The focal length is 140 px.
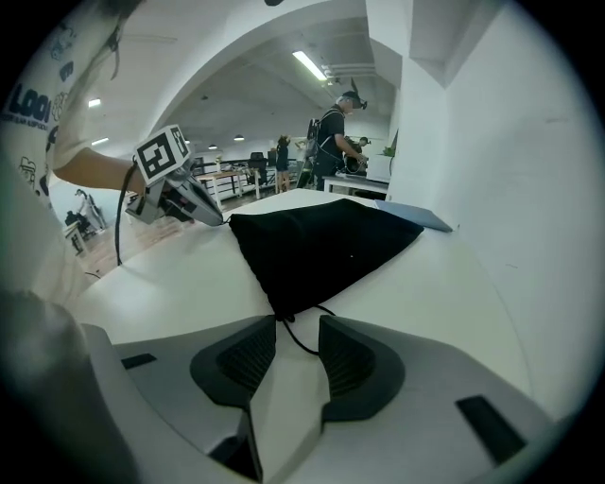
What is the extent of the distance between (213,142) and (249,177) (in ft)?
9.77

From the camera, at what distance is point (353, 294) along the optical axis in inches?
5.89

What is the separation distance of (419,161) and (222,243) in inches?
31.02

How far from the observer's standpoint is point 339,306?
0.14 m

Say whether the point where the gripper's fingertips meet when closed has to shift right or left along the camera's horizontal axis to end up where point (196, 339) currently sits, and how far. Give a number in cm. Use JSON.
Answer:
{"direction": "left", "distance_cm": 4.5}

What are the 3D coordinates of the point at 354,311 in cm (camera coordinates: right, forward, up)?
(5.5, 13.1, -6.8)

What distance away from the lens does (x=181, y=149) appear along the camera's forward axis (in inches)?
7.13

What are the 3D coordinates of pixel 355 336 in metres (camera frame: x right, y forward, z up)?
(0.029, 0.065, -0.048)

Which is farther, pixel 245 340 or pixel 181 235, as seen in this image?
pixel 181 235

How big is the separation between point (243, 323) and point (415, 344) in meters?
0.10

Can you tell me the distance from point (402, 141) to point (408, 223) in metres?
0.50

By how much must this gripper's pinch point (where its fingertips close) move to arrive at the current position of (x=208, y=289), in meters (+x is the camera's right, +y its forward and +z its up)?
(-0.105, 0.044, -0.002)

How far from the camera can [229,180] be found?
3391 millimetres

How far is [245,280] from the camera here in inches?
6.61

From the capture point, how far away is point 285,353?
98mm

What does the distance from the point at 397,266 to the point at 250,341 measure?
0.21 metres

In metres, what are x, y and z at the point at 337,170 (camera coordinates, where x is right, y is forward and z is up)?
(0.448, 1.623, 0.919)

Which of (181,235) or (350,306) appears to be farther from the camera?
(181,235)

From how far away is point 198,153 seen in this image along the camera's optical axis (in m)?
4.10

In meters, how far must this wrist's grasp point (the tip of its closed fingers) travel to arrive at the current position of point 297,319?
0.03

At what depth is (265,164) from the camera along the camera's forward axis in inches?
126.99

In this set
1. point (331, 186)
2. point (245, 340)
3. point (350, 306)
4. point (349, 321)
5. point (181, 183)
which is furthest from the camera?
point (331, 186)

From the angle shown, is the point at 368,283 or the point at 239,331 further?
the point at 368,283

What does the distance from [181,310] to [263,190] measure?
4.26 metres

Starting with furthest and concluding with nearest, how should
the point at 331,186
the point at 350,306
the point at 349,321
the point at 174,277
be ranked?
the point at 331,186 → the point at 174,277 → the point at 350,306 → the point at 349,321

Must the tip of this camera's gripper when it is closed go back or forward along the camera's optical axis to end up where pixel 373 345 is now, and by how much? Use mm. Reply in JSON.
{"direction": "back", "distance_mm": 53}

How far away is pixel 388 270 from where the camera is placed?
0.18 metres
